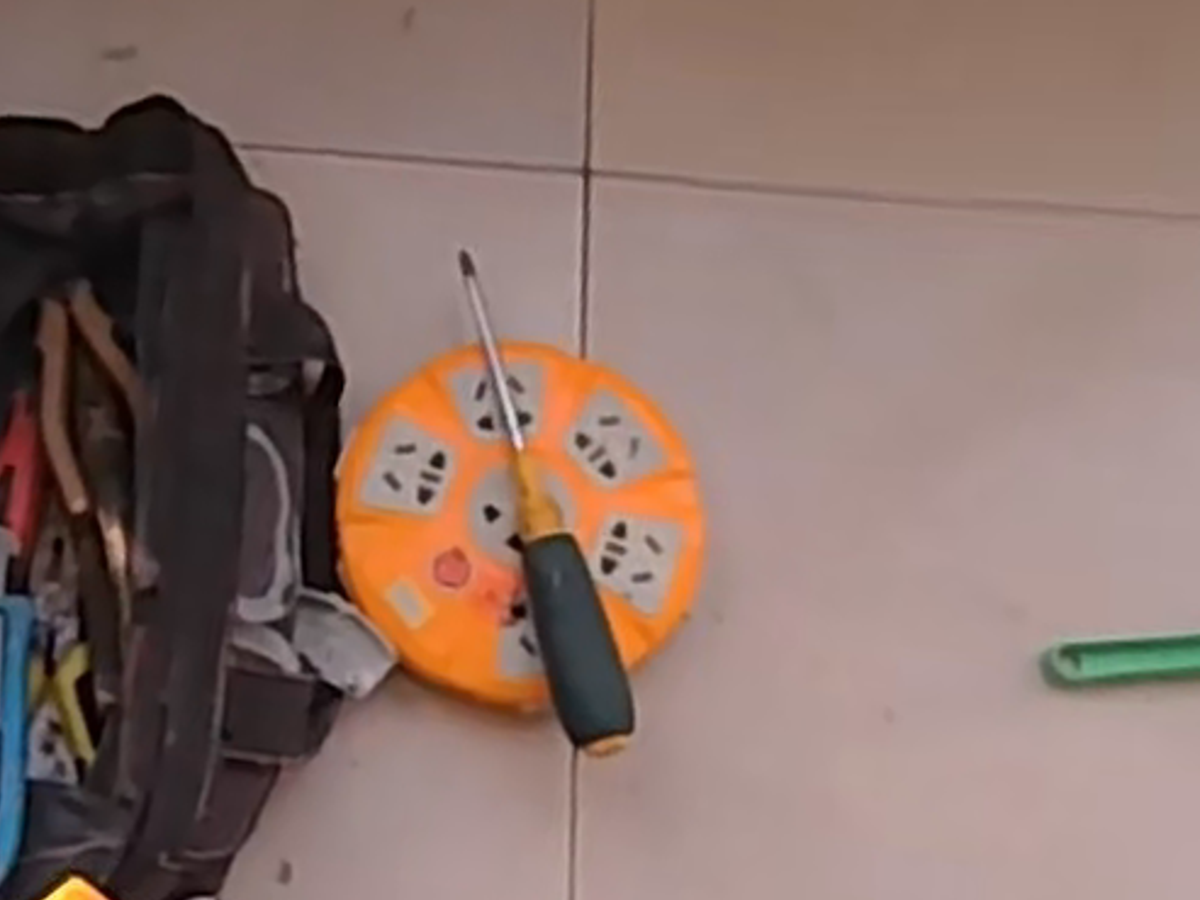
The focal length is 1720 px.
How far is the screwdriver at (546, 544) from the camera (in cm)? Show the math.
Opposite edges: (469, 252), (602, 753)
Physical span across the view ≈ 21.8 cm
Span in pixels = √((602 - 469)² + (753 - 252)²) = 518 px
Depth = focal length · physical span / span in pixels = 1720 · 21.8 / 518 = 72.4 cm
